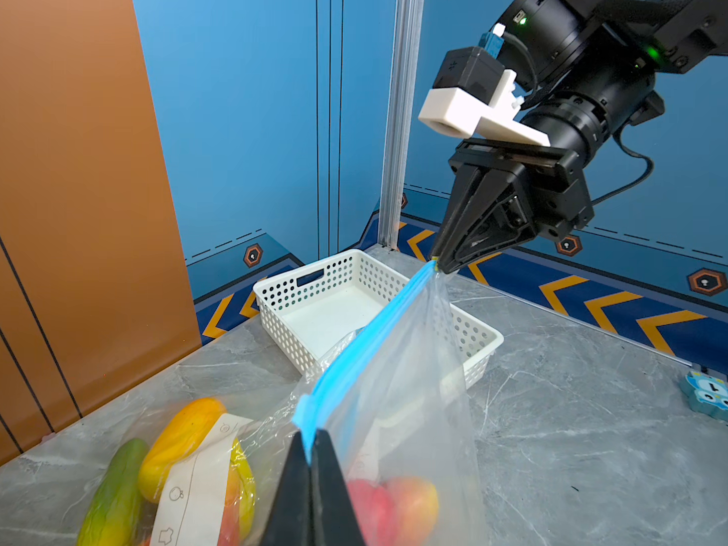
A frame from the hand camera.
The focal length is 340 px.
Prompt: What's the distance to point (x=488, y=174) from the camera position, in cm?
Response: 28.0

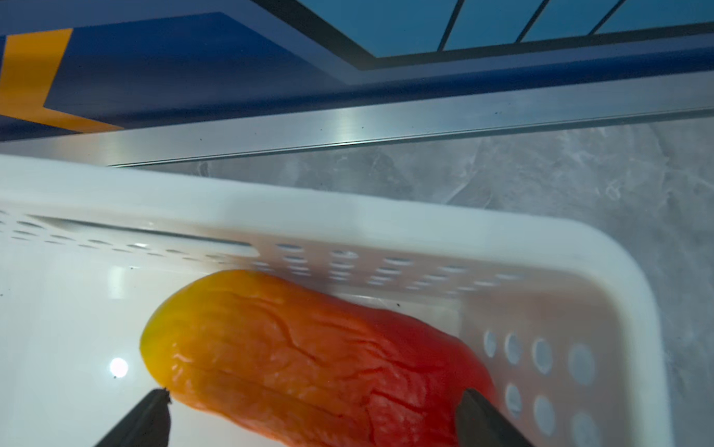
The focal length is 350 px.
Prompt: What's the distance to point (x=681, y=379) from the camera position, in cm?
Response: 17.0

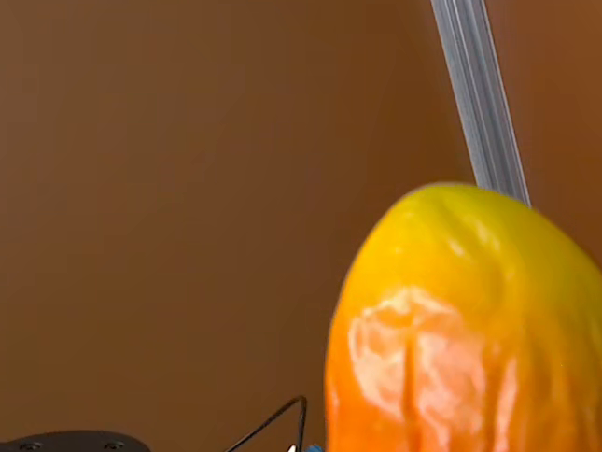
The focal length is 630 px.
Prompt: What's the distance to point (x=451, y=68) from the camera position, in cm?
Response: 71.7

